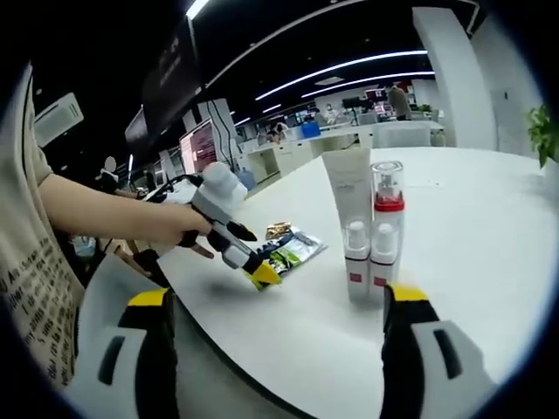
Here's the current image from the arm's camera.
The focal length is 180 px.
Prompt: How far off is the surface at 135,137 from the sachet at 284,251, in centimetres?
Response: 167.9 cm

Prompt: How far off is the surface at 284,113 from the surface at 266,297, in centimetres?
Response: 543.9 cm

Prompt: How far off is the surface at 366,195 from the surface at 203,173, in centimetres?
Response: 21.4 cm

Prompt: How far off is the surface at 186,158 from the surface at 197,261, in centimetres?
Response: 56.8 cm

Prompt: Depth reading at the sachet at 284,251, in centimetres?
Response: 36.5 cm

Prompt: Which of these is closer to the viewer: the surface at 284,113 or the surface at 366,195?
Response: The surface at 366,195

Prompt: Which lies at a shorter distance from the camera: the surface at 203,173 or the surface at 197,261?
Response: The surface at 203,173

